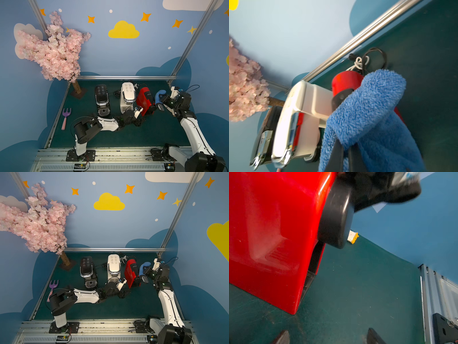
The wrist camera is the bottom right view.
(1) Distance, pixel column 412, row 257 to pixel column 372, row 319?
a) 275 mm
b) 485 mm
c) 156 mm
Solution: a) 275 mm
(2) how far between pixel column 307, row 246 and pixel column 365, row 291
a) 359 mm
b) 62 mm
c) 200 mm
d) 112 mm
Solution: c) 200 mm
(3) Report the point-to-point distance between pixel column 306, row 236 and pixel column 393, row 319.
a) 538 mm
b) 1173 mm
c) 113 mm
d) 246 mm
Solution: d) 246 mm
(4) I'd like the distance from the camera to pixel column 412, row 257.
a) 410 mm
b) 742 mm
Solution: a) 410 mm
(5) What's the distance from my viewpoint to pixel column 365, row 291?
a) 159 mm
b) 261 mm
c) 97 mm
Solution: b) 261 mm
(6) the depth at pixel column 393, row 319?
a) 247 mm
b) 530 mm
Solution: a) 247 mm
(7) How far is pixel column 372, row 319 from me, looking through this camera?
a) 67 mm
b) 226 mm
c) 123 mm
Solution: b) 226 mm
